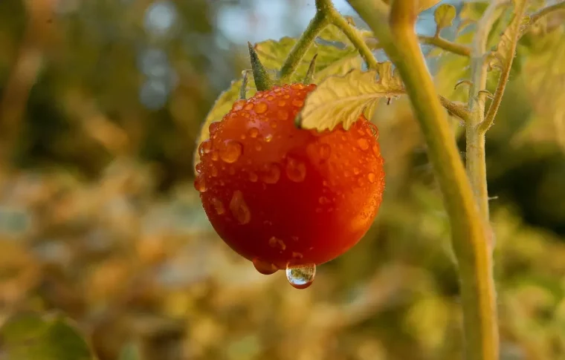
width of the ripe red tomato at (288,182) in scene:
3 centimetres.
